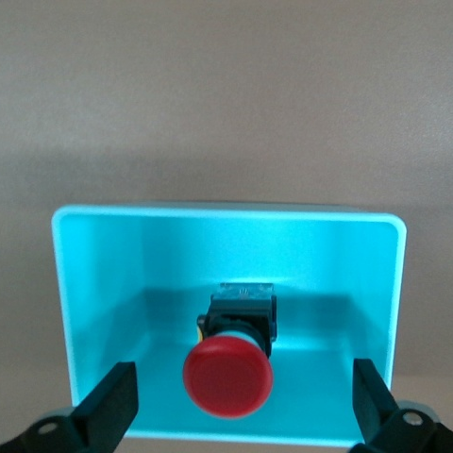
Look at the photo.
I need to line up with the red button at pixel (228, 376). How far sideways? 0.3 inches left
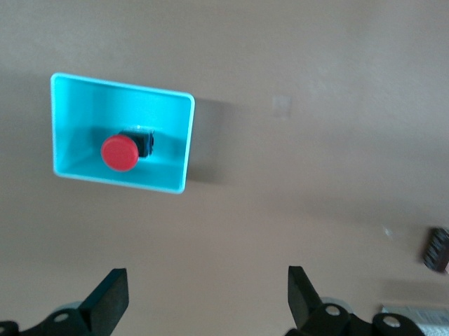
I need to line up with the cyan tray at pixel (187, 140). How far sideways? 1.2 inches left
